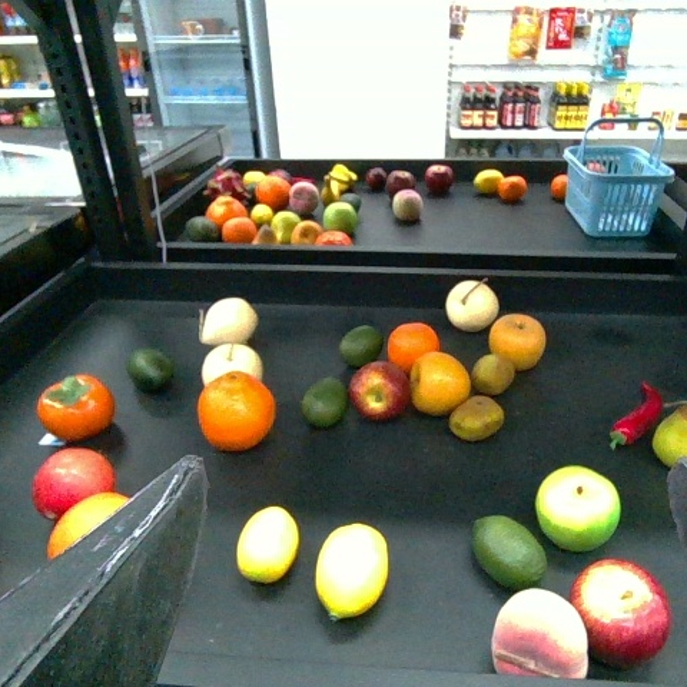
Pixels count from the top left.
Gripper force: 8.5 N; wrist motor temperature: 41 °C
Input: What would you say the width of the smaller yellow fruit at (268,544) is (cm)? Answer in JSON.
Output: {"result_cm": 5.9}
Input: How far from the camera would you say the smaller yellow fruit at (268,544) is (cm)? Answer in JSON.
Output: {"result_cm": 55.0}
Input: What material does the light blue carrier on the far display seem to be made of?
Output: Plastic
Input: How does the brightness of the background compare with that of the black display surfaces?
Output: The background is very bright, almost washed out
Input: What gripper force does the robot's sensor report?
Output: The gripper force is reported as 8.5 N.
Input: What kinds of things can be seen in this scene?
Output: Assorted fruit such as lemons, apples and a peach, a red chili pepper, a blue basket, and shelves of bottles and packets.
